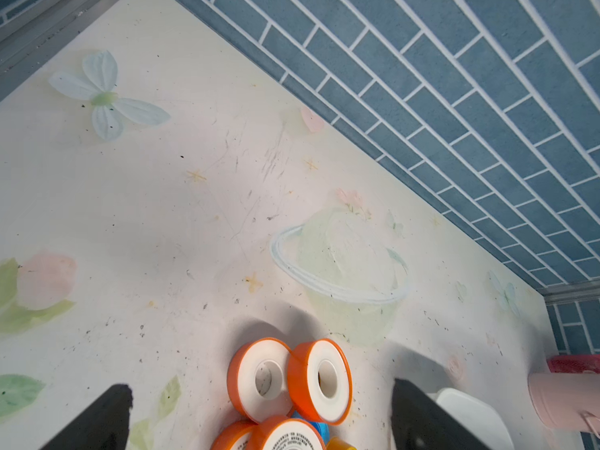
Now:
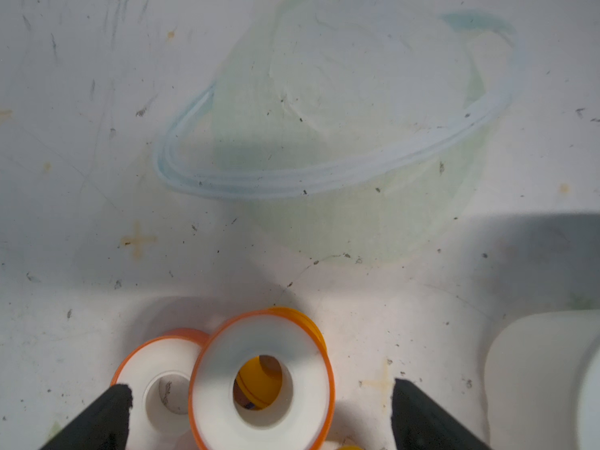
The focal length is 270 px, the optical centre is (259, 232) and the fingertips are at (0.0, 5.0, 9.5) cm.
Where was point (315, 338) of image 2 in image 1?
[346, 363]
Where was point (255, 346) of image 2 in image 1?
[326, 356]
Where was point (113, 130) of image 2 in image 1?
[254, 219]
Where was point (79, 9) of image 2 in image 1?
[253, 155]
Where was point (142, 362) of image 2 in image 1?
[259, 349]
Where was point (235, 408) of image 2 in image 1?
[318, 383]
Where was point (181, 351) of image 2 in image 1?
[279, 350]
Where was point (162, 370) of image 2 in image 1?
[268, 358]
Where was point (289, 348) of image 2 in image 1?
[337, 364]
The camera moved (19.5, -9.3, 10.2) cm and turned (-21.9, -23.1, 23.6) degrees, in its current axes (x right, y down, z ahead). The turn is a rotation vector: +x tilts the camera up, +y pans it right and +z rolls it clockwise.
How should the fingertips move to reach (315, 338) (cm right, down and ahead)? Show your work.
Same point in image 1: (346, 363)
Lens distortion: small
With the camera's turn undone = (346, 363) rotated by (21.9, 23.1, -23.6) degrees = (512, 194)
Disparity in x = 512 − 315 = 197 px
Pixels from centre = 512 − 259 = 253 px
Depth = (focal length × move right − pixels from centre × move ahead) ÷ disparity = (270 × 19.5 − 253 × 10.2) ÷ 197 = (5265 − 2580.6) ÷ 197 = 2684.4 ÷ 197 = 13.6 cm
Right of the camera ≈ 2.8 cm
Down from the camera ≈ 5.0 cm
Offset = (right, down, depth) − fingertips = (2.8, 5.0, 13.6) − (0.0, 5.0, 9.5) = (2.8, 0.0, 4.1) cm
Between the fingers? no
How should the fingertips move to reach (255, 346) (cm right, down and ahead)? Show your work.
Same point in image 1: (326, 356)
Lens distortion: small
With the camera's turn undone = (326, 356) rotated by (21.9, 23.1, -23.6) degrees = (481, 195)
Disparity in x = 481 − 255 = 226 px
Pixels from centre = 481 − 259 = 222 px
Depth = (focal length × move right − pixels from centre × move ahead) ÷ disparity = (270 × 19.5 − 222 × 10.2) ÷ 226 = (5265 − 2264.4) ÷ 226 = 3000.6 ÷ 226 = 13.3 cm
Right of the camera ≈ -0.2 cm
Down from the camera ≈ 5.2 cm
Offset = (right, down, depth) − fingertips = (-0.2, 5.2, 13.3) − (0.0, 5.0, 9.5) = (-0.2, 0.2, 3.8) cm
Between the fingers? no
